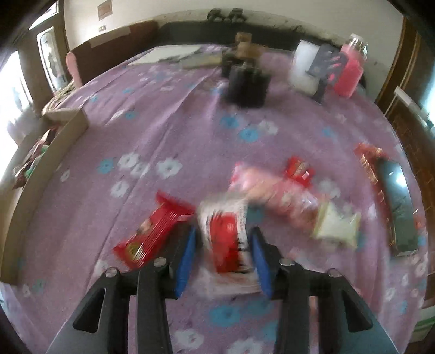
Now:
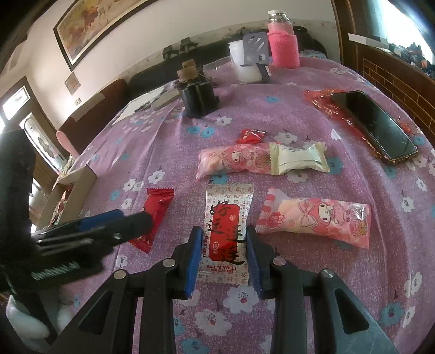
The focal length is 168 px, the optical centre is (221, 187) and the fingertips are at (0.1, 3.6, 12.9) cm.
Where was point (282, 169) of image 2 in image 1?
[322, 234]
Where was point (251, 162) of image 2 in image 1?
[297, 211]
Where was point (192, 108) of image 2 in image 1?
[237, 94]
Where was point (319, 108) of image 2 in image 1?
[366, 167]
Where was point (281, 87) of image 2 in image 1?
[333, 117]
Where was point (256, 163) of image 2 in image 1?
[301, 215]
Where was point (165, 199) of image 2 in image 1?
[182, 217]
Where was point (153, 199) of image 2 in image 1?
[164, 212]
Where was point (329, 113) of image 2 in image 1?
[372, 177]
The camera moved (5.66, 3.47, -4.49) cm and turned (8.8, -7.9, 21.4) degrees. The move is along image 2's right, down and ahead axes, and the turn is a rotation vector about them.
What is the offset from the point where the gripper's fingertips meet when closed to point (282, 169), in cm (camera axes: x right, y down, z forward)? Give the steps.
In image 1: (322, 234)
Lens distortion: too large to triangulate
Depth by eye ≈ 14.7 cm
Right of the camera ≈ 5.6 cm
Down from the camera ≈ -1.7 cm
From the fingertips = (right, down, depth) − fingertips = (5.6, -1.7, 14.7) − (0.1, 3.6, 12.9) = (5.5, -5.3, 1.8) cm
Is that point where the fingertips would close? no
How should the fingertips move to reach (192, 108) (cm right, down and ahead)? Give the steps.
In image 1: (237, 94)
Lens distortion: large, but it mostly cancels out here
Without the rotation = (237, 94) rotated by (-8.8, 7.9, -21.4) degrees = (230, 121)
Shift in x = 230 − 192 = 38 px
Pixels from centre = 230 − 221 = 9 px
Depth = (focal length × move right − pixels from centre × move ahead) ÷ shift = (168 × 5.66 − 9 × (-4.49)) ÷ 38 = (950.88 − (-40.41)) ÷ 38 = 991.29 ÷ 38 = 26.1 cm
Right of the camera ≈ -5.0 cm
Down from the camera ≈ -13.5 cm
From the fingertips = (right, down, depth) − fingertips = (-5.0, -13.5, 26.1) − (0.1, 3.6, 12.9) = (-5.1, -17.1, 13.2) cm
Is that point where the fingertips would close? no
